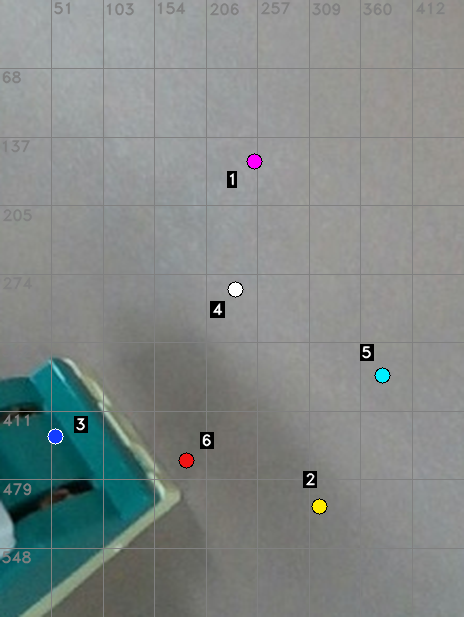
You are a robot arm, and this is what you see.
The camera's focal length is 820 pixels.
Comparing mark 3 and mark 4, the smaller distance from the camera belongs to mark 3.
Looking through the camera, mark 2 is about 0.21 meters away.
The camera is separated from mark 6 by 0.22 meters.
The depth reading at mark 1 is 0.23 meters.
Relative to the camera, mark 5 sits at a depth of 0.21 meters.
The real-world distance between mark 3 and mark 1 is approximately 0.10 meters.
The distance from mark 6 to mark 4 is 0.05 meters.
